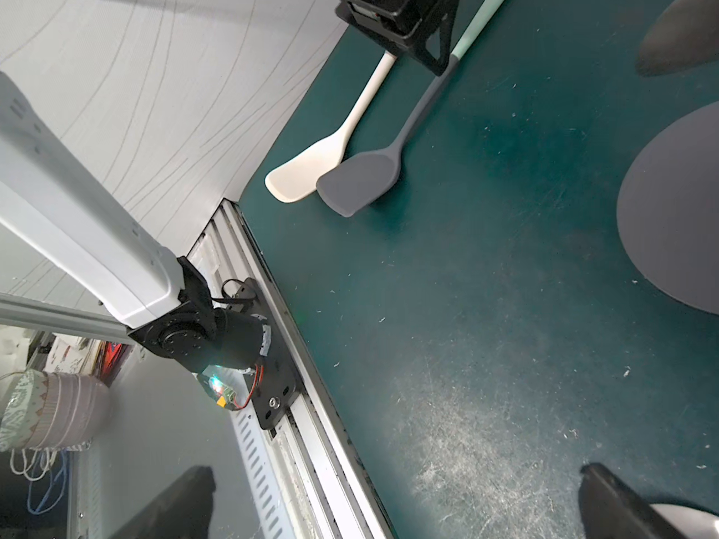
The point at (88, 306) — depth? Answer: 68.5cm
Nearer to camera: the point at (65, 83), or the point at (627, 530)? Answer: the point at (627, 530)
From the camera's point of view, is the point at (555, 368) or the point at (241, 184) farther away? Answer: the point at (241, 184)
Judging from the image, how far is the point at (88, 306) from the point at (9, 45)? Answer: 37.2cm
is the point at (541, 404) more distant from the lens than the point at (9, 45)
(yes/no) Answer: no
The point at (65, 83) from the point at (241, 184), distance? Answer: 25.4cm
